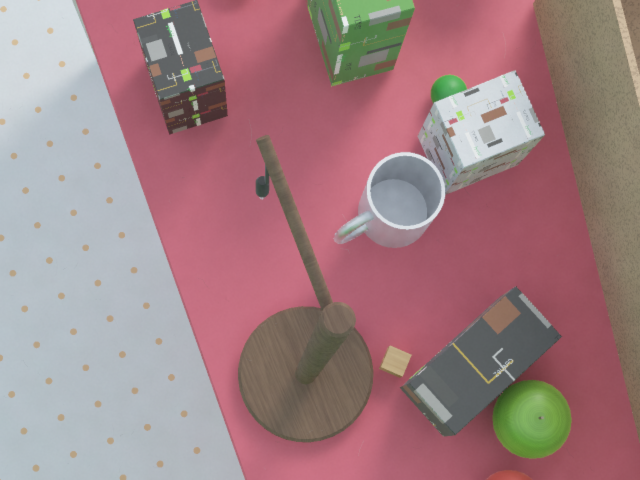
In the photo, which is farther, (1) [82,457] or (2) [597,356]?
(1) [82,457]

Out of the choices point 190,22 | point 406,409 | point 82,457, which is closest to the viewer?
point 190,22

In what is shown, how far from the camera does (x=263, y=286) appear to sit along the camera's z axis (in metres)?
1.200

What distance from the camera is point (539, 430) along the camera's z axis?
3.689 ft

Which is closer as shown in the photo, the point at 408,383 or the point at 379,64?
the point at 408,383

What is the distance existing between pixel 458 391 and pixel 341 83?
1.083 feet

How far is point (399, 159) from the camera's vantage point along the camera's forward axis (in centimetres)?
113.8

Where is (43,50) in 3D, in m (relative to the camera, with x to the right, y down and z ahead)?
(-0.425, -0.291, 1.922)

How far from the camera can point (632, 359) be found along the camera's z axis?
1.165 metres

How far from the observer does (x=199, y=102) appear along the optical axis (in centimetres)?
114.9

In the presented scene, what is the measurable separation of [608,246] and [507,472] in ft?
0.757

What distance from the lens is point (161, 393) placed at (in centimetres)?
184.2

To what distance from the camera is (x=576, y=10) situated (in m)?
1.130

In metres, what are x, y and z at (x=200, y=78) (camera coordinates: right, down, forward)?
(-0.106, -0.143, 1.105)

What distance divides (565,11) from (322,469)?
484 mm

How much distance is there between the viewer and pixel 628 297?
3.745 ft

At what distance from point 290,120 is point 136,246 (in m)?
0.705
